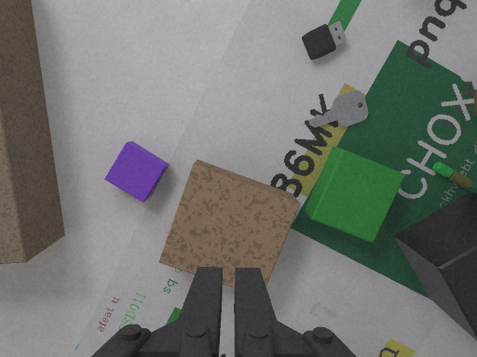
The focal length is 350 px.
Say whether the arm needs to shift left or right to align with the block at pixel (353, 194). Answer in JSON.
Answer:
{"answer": "right"}
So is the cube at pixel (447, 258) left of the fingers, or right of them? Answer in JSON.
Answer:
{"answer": "right"}
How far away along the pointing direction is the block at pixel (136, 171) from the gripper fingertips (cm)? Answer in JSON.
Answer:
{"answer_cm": 12.2}
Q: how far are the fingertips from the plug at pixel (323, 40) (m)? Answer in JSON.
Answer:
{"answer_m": 0.183}
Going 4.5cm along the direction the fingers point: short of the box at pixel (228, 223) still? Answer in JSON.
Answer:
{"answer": true}
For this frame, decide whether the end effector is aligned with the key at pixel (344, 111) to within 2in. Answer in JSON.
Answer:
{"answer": false}
